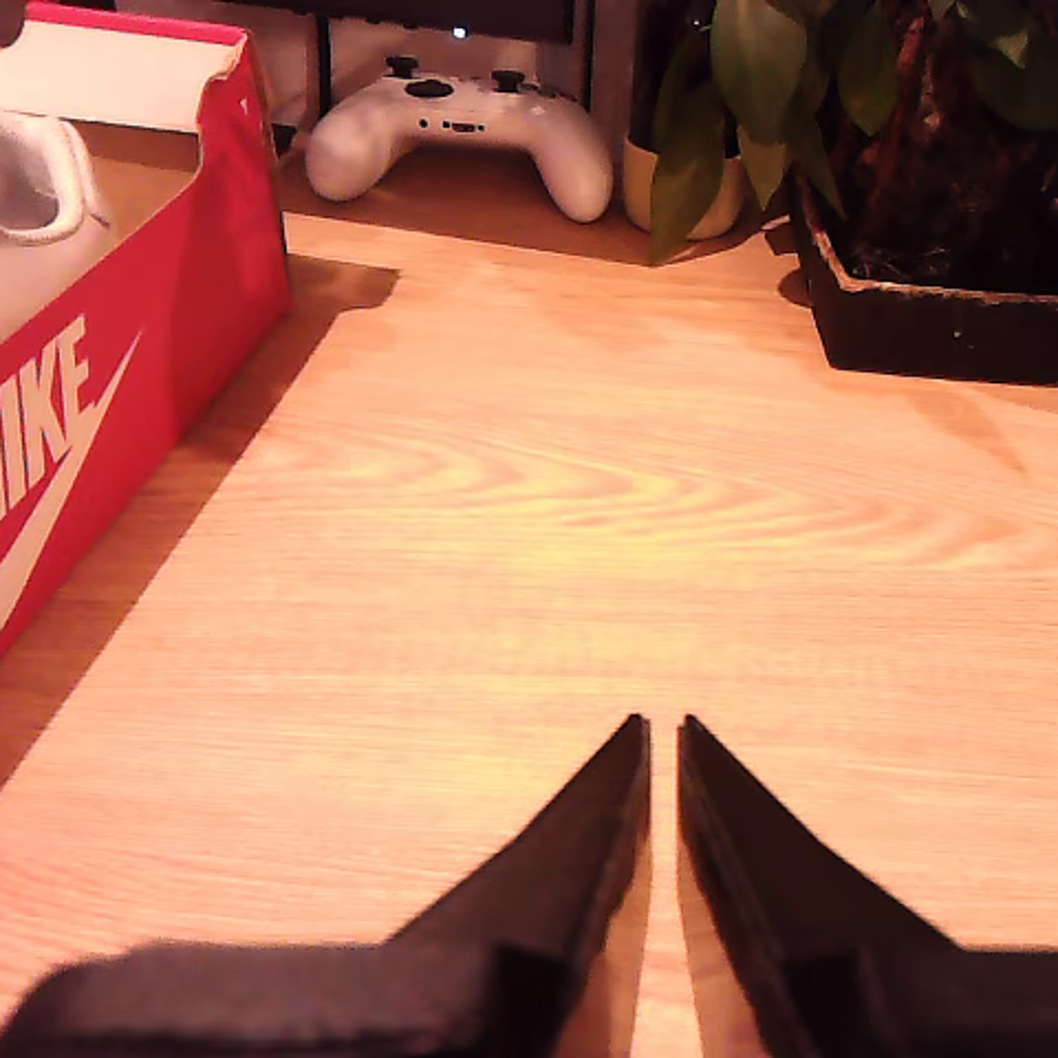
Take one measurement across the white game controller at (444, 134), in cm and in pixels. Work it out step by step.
Actual size ≈ 14.6 cm
Opposite edges: (319, 124), (604, 149)
Apparent size = √((604 - 319)² + (149 - 124)²) = 286 px
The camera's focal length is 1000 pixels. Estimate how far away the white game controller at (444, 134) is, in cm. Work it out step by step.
Depth = focal length · actual size / apparent size = 1000 · 14.6 / 286 = 51.0 cm
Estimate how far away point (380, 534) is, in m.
0.326
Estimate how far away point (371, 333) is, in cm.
42.6
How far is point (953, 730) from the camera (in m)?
0.282
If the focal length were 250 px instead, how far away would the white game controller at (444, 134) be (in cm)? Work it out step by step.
Depth = focal length · actual size / apparent size = 250 · 14.6 / 286 = 12.8 cm
